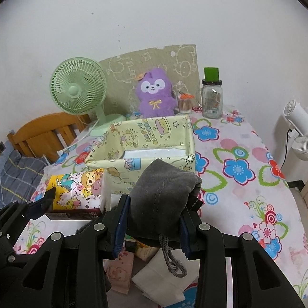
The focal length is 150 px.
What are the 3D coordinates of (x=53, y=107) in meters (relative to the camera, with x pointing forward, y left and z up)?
(0.672, 0.587, 0.285)

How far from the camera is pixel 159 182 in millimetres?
109

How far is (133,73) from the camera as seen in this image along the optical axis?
555 mm

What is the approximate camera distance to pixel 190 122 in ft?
0.968

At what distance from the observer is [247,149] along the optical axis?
0.341 meters

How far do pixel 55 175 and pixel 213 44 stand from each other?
65.2 cm

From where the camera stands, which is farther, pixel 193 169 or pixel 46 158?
pixel 46 158

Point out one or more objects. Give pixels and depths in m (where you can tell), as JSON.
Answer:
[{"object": "white fan", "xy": [306, 132]}, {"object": "grey drawstring pouch", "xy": [164, 196], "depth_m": 0.097}, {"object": "box", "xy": [114, 163], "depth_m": 0.231}]

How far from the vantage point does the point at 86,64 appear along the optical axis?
358 millimetres

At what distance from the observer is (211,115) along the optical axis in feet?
1.592

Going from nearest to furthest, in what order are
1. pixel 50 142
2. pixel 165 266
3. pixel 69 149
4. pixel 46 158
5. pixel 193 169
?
pixel 165 266
pixel 193 169
pixel 69 149
pixel 50 142
pixel 46 158

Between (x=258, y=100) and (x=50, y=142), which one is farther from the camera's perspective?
(x=50, y=142)

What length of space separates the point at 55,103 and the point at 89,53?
284 millimetres

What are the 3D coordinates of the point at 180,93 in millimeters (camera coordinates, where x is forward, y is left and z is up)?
(559, -110, 253)

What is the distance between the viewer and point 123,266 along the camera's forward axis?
164mm

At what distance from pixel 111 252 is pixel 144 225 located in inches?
1.54

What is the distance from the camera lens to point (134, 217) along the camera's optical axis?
99mm

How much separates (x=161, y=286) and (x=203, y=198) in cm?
17.6
